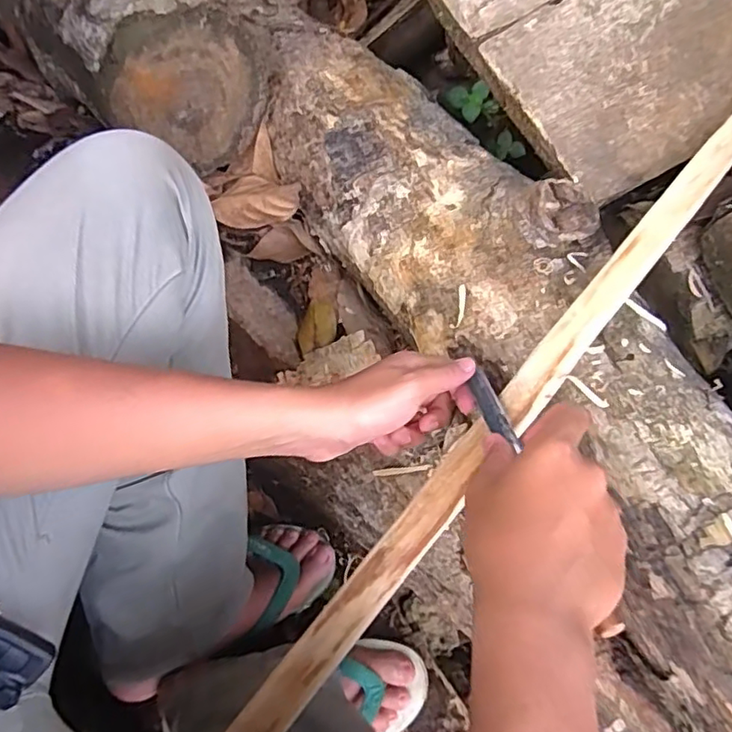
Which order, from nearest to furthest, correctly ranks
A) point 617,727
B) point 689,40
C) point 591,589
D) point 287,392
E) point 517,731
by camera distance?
point 517,731
point 591,589
point 287,392
point 689,40
point 617,727

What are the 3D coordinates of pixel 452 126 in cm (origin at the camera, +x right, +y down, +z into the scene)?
(9.2, -25.5, 61.9)

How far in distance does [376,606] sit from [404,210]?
13.87 inches

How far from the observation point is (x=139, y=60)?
578 millimetres

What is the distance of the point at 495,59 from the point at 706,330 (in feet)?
1.33

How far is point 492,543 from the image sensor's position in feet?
1.01

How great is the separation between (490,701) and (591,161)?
1.434ft

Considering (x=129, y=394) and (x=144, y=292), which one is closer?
(x=129, y=394)

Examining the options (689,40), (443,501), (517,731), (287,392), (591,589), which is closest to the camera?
(517,731)

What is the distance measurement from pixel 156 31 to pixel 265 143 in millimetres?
166

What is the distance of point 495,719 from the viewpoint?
24.8cm

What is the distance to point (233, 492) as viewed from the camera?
554 millimetres

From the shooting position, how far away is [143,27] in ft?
1.90

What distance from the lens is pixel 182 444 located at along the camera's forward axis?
367 millimetres

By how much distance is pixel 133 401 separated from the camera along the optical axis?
0.35 metres

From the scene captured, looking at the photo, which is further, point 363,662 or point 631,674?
point 363,662

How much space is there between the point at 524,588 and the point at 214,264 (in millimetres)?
334

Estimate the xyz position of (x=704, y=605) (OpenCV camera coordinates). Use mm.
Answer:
(228, 161, 403)

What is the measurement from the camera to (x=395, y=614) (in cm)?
64.1

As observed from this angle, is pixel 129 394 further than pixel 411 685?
No

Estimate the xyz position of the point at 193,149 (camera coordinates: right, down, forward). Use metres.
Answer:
(-0.196, -0.247, 0.664)

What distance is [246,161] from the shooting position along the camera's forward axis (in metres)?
0.71

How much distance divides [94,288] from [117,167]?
8.9cm
